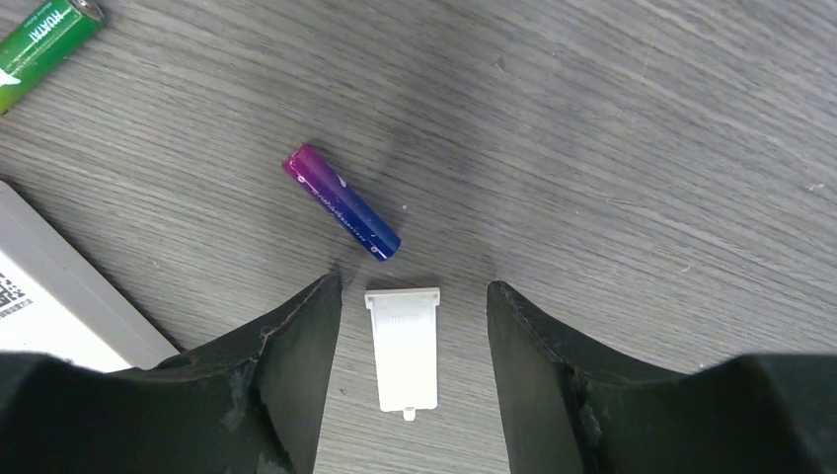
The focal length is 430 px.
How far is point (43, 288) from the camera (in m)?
0.123
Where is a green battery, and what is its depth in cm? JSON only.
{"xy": [47, 35], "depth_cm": 10.3}
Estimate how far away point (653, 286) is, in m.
0.160
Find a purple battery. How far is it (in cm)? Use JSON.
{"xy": [321, 182], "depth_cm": 12.4}
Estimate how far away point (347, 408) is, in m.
0.181
